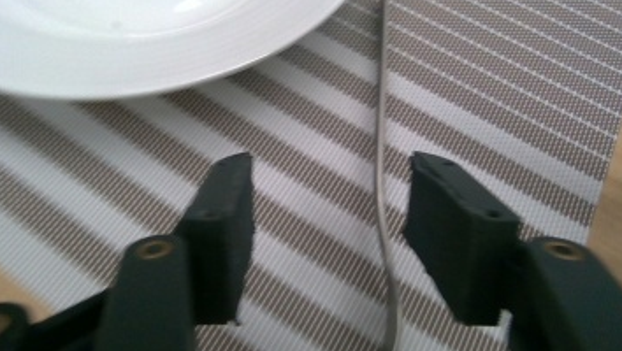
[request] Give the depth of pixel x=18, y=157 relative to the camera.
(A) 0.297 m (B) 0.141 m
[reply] (B)
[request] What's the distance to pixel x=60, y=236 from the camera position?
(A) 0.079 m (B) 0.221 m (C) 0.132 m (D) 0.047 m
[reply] (C)
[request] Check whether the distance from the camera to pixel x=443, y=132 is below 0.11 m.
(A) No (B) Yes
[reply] (A)
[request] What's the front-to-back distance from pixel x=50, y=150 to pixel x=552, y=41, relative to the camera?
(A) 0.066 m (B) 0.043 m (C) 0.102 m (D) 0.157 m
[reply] (B)
